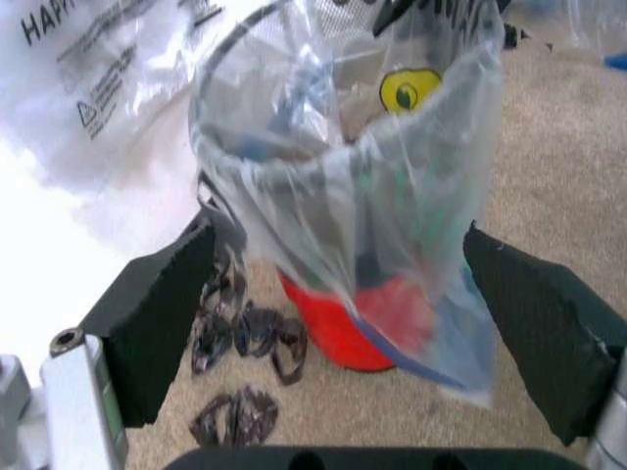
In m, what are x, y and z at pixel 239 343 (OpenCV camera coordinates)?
(-0.098, 0.108, 0.431)

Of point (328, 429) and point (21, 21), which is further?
point (328, 429)

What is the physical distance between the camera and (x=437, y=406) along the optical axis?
343 mm

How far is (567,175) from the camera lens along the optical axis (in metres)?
0.443

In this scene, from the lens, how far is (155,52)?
380 millimetres

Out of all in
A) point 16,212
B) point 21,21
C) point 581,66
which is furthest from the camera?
point 581,66

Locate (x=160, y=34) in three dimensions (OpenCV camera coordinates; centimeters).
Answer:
(-18.1, -18.1, 37.7)

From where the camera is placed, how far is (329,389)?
378mm

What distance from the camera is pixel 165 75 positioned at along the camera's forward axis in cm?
39.7

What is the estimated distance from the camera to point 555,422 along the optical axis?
3.26 inches

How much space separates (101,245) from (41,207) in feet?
0.236

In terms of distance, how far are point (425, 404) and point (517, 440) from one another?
0.087 meters

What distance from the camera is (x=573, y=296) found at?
0.264ft

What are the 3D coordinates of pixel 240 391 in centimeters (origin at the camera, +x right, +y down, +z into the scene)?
(-9.0, 14.6, 40.1)

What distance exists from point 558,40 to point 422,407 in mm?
571

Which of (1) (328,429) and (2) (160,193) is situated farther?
(2) (160,193)

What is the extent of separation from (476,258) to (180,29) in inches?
15.85

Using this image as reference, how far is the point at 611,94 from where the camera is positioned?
0.493 m

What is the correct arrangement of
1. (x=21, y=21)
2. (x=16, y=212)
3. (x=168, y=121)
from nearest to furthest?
1. (x=21, y=21)
2. (x=16, y=212)
3. (x=168, y=121)

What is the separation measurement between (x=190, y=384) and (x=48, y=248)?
0.674 ft

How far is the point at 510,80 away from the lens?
1.889 ft

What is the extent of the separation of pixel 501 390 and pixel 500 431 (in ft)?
0.107

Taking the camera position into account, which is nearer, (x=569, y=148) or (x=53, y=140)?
(x=53, y=140)
